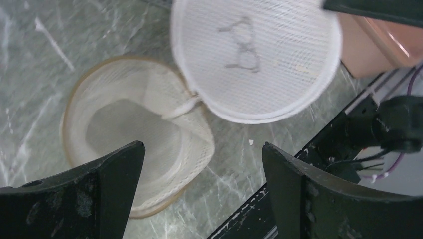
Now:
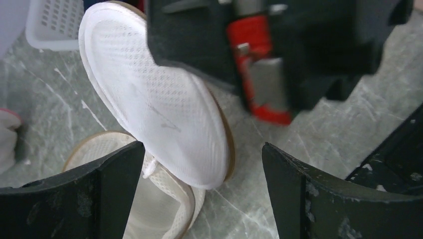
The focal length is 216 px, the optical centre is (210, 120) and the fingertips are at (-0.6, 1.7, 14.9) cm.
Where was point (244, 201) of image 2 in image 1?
[220, 166]
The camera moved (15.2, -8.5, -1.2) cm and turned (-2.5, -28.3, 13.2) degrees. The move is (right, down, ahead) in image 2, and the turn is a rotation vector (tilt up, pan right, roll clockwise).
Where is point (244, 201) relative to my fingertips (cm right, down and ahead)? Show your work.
Match in image 1: (220, 166)
Lens distortion: small
Corrected for the turn = (220, 166) rotated by (2.5, 28.3, -13.2) degrees = (350, 145)
Parallax in x = 350 − 244 = 106 px
Pixels from centre = 350 − 210 = 140 px
Depth = (focal length × move right − pixels from centre × move ahead) ÷ parallax = (216 × 15.2 − 140 × (-1.2)) ÷ 106 = (3283.2 − (-168)) ÷ 106 = 3451.2 ÷ 106 = 32.6 cm
Right of the camera = (x − centre x) × depth ÷ focal length = (244 − 210) × 32.6 ÷ 216 = 5.1 cm
Down from the camera = (y − centre y) × depth ÷ focal length = (201 − 120) × 32.6 ÷ 216 = 12.2 cm
Offset = (right, down, depth) − fingertips = (5.1, 12.2, 32.6) − (-0.6, 1.7, 14.9) = (5.7, 10.5, 17.7) cm
Would the fingertips close on that exact spot? no
